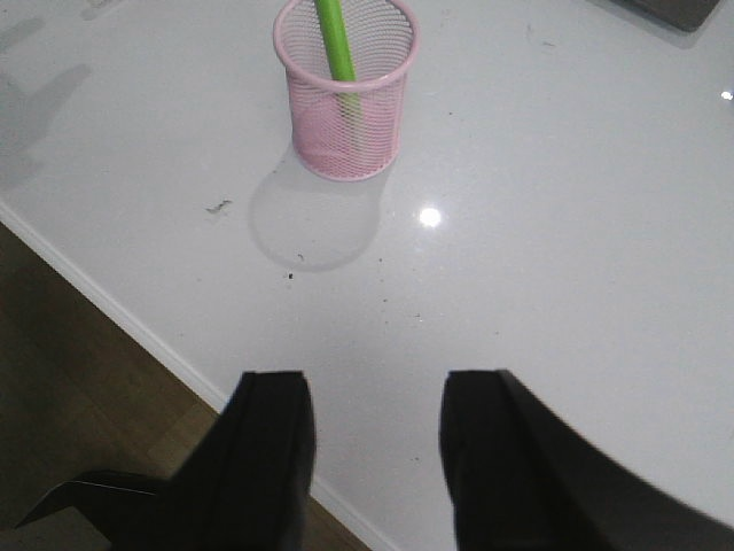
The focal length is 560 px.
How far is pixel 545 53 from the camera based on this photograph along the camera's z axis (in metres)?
0.482

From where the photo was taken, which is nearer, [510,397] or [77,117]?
[510,397]

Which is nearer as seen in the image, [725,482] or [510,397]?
[510,397]

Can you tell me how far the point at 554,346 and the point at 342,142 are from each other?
0.624 ft

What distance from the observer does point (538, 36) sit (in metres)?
0.492

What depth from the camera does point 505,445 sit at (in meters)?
0.092

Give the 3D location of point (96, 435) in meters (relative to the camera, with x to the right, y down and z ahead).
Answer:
(-0.459, 0.298, 0.982)

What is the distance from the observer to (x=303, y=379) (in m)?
0.112

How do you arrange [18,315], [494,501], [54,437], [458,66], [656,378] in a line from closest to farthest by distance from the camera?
[494,501]
[656,378]
[458,66]
[54,437]
[18,315]

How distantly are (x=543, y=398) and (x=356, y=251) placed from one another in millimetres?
152

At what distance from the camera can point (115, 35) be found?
474 millimetres

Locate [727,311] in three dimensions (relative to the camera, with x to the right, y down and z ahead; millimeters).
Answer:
(241, 33, 377)

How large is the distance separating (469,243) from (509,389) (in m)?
0.295

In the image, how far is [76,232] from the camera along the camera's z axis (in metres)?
0.387

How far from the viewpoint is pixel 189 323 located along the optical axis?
0.360 meters

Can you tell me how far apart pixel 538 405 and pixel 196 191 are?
1.150 ft

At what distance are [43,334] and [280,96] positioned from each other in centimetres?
85.1

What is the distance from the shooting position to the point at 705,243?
400mm

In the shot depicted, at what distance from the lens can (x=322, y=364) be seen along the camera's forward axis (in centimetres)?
35.0

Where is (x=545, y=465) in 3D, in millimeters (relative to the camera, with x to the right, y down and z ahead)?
(27, 30, 84)

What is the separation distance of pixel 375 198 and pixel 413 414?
15.6 centimetres

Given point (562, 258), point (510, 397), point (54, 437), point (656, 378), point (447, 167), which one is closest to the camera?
point (510, 397)

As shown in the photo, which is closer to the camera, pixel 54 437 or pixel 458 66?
pixel 458 66
